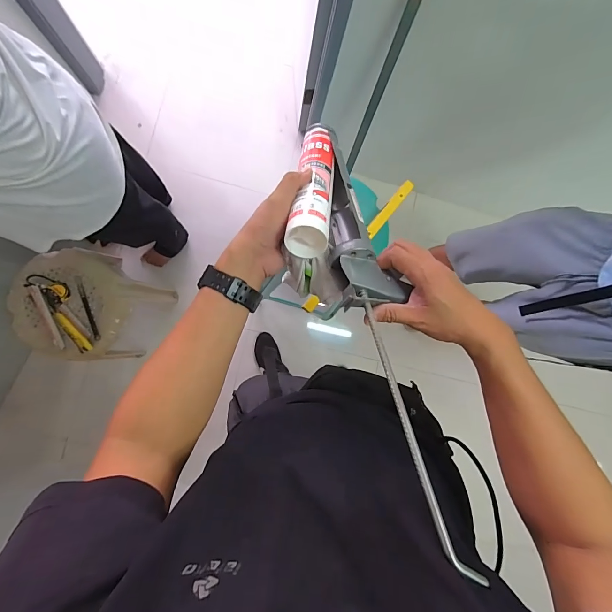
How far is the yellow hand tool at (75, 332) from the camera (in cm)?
95.2
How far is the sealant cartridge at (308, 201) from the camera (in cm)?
42.4
